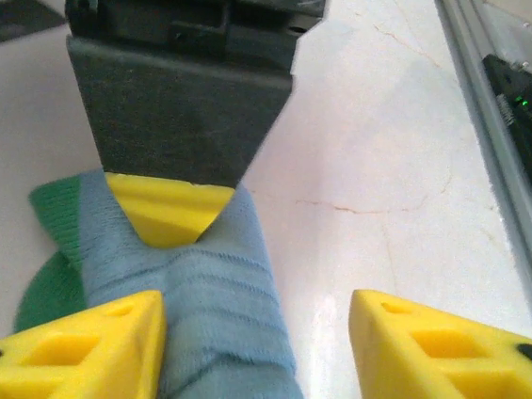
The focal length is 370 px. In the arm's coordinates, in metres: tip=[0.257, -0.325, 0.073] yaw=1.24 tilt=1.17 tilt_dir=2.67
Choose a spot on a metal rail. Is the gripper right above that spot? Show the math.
Metal rail: at (490, 135)
Going straight down, the gripper lands at: (249, 319)
Offset right in the picture ≈ 0.230 m
Offset up in the picture ≈ 0.192 m
Picture right, in the arm's axes = (cos(yaw), sin(yaw)) = (cos(1.24), sin(1.24)) = (0.325, 0.946)
Picture up, in the arm's axes = (-sin(yaw), cos(yaw)) = (-0.946, 0.325)
Move = offset right * picture right + offset up * picture up = 0.230 * (0.325, 0.946) + 0.192 * (-0.946, 0.325) = (-0.107, 0.280) m
New position = tip + move = (0.257, -0.325) + (-0.107, 0.280) = (0.150, -0.045) m
Distance to move = sqrt((-0.107)^2 + 0.280^2) = 0.300 m
Lined up (within 0.02 m)? 0.300 >= 0.02, so no
